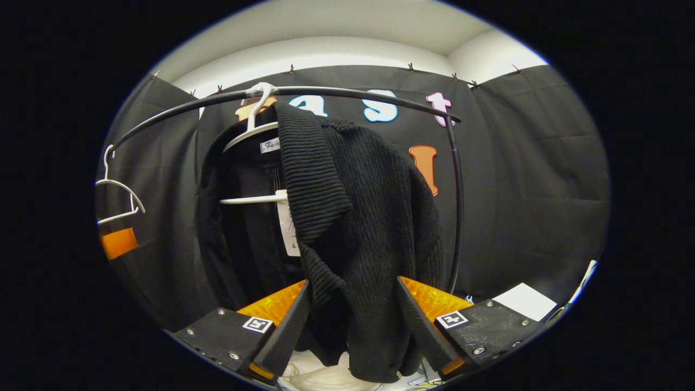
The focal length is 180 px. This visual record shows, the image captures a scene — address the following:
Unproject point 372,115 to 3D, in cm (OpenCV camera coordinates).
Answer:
(12.4, -51.9, 83.1)

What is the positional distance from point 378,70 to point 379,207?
1.21 meters

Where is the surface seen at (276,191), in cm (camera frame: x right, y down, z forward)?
(-9.0, -1.2, 20.0)

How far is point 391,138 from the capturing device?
843mm

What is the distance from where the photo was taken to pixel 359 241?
0.13 metres

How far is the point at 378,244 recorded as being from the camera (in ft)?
0.42

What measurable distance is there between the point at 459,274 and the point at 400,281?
3.895ft

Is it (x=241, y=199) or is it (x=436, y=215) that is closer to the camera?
(x=436, y=215)

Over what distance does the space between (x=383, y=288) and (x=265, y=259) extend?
0.17m

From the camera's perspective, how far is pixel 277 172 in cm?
20.0

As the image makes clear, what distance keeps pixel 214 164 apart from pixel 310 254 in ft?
0.68

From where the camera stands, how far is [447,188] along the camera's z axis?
875 millimetres

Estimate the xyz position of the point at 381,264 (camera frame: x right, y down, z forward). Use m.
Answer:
(0.026, 0.058, 0.128)

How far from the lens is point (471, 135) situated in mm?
865

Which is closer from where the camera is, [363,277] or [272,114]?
[363,277]

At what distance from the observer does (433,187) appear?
87.2 centimetres

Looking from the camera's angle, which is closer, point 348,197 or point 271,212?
point 348,197

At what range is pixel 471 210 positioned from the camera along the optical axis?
88.7 centimetres

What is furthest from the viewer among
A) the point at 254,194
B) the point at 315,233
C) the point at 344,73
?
the point at 344,73

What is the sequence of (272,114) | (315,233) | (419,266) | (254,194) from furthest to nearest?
(254,194)
(272,114)
(419,266)
(315,233)

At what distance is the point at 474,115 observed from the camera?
0.86 metres

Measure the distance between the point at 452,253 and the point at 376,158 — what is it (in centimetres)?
107.3

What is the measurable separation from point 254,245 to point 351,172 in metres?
0.19
